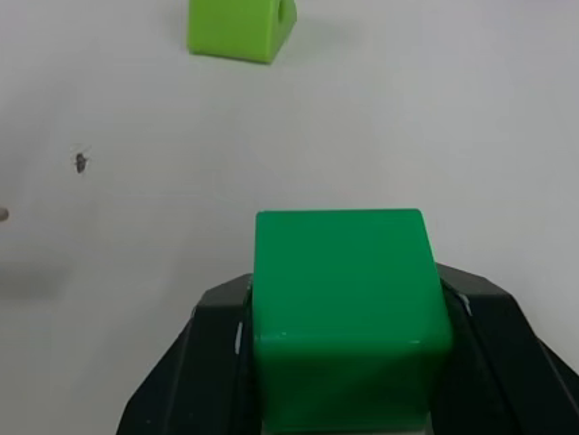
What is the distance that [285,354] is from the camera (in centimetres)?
7.2

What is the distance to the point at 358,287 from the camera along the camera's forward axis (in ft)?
0.252

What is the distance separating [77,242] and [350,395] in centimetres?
7.6

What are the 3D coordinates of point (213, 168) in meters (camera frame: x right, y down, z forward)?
(-0.020, -0.013, 0.140)

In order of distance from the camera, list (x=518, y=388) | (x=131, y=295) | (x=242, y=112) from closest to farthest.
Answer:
(x=518, y=388) → (x=131, y=295) → (x=242, y=112)

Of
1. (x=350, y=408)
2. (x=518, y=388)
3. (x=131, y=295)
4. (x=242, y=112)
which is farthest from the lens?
(x=242, y=112)

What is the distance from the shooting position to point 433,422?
7.9cm

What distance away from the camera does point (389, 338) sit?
0.071m

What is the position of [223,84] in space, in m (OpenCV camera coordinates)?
(-0.021, -0.042, 0.169)

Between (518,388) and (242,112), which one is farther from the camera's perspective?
(242,112)

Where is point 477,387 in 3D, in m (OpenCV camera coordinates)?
(0.023, 0.021, 0.064)

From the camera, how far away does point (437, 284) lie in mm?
77

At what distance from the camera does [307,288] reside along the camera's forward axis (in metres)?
0.077

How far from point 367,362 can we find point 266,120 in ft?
0.319

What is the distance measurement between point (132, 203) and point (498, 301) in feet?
0.297

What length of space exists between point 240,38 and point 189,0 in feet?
0.063

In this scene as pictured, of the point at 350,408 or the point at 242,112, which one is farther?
the point at 242,112

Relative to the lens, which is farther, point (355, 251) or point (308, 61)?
point (308, 61)

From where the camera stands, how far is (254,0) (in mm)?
162

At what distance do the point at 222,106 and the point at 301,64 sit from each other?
3.3cm

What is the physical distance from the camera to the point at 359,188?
13.2cm

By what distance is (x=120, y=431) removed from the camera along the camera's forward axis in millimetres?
60
